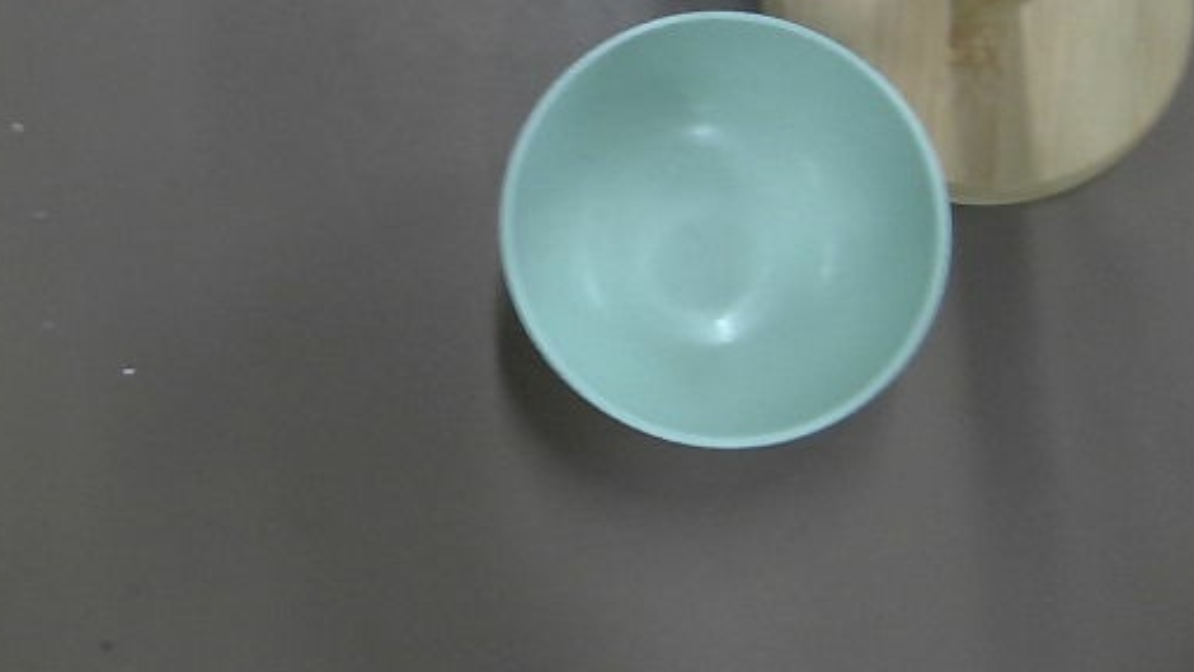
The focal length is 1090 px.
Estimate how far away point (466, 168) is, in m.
0.394
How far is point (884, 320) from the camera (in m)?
0.336
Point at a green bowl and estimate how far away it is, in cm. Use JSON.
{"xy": [725, 236], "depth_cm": 37.8}
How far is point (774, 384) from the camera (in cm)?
34.7
